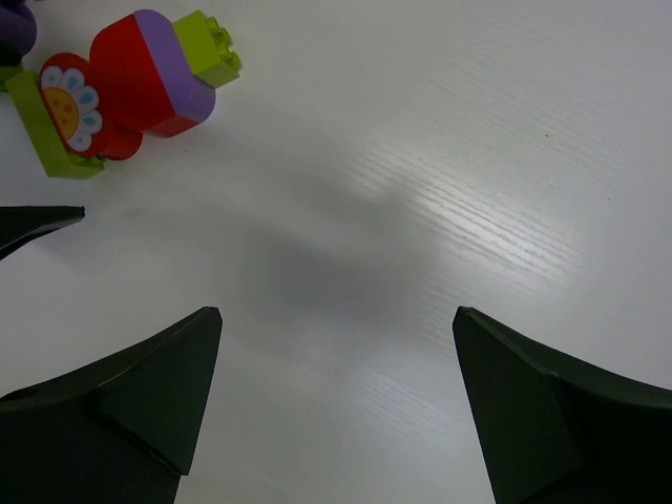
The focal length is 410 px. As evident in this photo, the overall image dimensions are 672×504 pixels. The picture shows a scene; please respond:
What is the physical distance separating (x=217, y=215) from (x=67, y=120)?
0.347 ft

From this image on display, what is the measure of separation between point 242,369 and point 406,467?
0.443ft

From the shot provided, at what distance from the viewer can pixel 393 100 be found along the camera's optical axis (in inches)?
10.11

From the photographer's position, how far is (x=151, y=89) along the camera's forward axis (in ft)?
0.798

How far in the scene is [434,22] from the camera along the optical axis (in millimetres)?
248

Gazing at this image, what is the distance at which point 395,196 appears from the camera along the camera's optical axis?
264mm

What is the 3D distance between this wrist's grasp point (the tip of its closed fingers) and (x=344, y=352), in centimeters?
14.0

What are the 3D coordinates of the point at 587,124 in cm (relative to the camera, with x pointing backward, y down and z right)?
(-24.5, -8.0, 14.6)

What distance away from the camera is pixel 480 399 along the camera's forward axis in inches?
4.83

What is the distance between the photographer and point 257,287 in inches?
11.15

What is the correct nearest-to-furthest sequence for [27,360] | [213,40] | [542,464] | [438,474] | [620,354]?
[542,464] < [213,40] < [620,354] < [438,474] < [27,360]

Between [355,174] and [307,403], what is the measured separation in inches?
6.35

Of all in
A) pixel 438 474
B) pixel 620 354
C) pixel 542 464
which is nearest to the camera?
pixel 542 464

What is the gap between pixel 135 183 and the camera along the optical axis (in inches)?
11.19

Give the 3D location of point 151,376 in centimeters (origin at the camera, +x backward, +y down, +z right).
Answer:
(-9.5, 2.8, -4.4)

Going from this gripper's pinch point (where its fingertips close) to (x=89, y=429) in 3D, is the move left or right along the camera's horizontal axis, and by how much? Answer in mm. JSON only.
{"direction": "left", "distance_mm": 42}

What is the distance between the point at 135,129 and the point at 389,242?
6.73 inches

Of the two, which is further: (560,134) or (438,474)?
(438,474)

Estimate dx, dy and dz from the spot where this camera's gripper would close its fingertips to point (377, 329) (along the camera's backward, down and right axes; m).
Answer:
(-0.128, 0.027, 0.025)

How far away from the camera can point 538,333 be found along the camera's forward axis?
265 millimetres

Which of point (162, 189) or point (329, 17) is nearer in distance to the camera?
point (329, 17)

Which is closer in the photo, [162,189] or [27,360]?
[162,189]

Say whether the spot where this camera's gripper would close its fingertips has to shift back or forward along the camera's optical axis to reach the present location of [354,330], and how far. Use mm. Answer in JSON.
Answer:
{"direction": "forward", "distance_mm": 130}

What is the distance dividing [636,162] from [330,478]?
0.949 ft

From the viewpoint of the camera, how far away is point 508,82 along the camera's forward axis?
0.247m

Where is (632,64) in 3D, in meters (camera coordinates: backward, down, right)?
(-0.238, -0.112, 0.168)

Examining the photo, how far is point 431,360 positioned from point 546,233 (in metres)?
0.110
